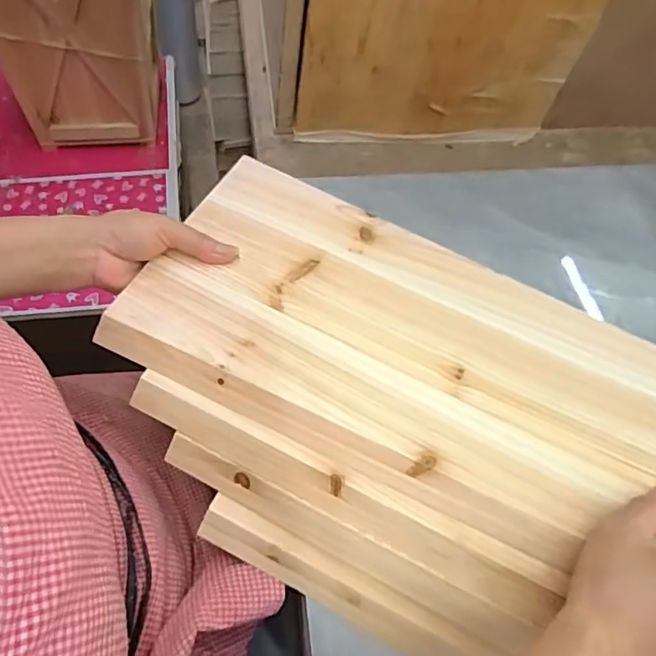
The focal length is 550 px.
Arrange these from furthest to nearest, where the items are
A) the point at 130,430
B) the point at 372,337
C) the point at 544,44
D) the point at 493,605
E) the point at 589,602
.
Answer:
the point at 544,44 > the point at 130,430 > the point at 372,337 > the point at 493,605 > the point at 589,602

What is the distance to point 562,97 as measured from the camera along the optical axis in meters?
0.68

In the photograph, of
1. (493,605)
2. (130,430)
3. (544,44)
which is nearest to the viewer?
(493,605)

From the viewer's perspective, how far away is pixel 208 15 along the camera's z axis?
0.94 m

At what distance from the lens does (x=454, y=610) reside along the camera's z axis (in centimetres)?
39.6

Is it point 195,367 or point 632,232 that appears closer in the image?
point 195,367

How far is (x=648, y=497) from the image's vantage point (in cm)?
39.8

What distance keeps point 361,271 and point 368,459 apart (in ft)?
0.54

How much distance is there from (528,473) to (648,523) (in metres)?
0.07

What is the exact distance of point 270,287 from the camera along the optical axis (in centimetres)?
45.7

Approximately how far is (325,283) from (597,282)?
0.944ft

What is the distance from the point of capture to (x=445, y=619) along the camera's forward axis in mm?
397

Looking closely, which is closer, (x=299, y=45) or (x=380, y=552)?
(x=380, y=552)

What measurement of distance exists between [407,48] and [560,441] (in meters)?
0.40

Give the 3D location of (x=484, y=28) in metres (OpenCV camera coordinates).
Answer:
(0.146, -0.293, 0.571)

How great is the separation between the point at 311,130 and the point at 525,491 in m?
0.45

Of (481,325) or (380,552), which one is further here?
(481,325)

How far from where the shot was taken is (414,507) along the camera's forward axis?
398 mm

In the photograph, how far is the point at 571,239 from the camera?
2.020ft

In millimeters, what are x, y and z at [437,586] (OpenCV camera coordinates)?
(70, 177, 398)

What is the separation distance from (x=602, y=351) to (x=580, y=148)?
339 millimetres

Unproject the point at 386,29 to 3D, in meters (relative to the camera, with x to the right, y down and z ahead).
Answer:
(0.051, -0.290, 0.552)

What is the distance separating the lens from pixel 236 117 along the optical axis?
3.659 ft
